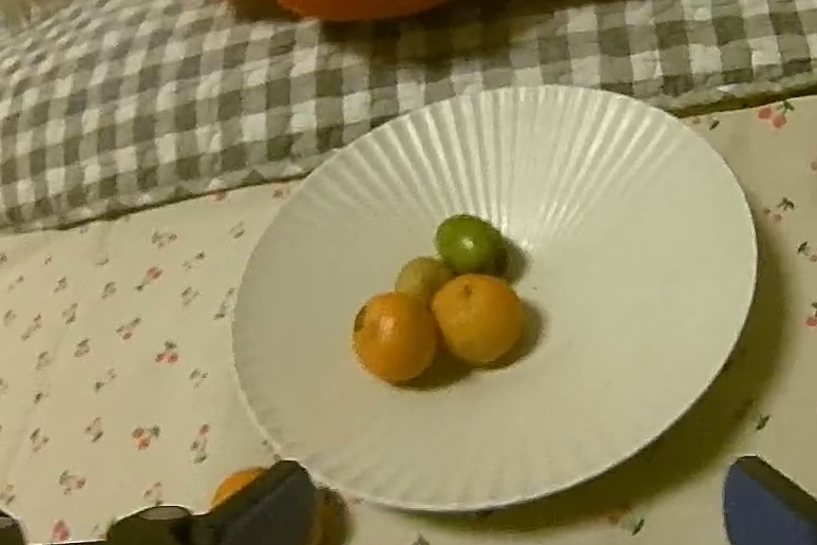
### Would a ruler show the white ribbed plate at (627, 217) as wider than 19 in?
No.

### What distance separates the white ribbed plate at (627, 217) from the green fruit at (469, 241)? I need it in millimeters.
69 mm.

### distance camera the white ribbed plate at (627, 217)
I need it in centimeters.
33.6 cm.

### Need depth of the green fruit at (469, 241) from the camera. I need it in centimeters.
33.5 cm.

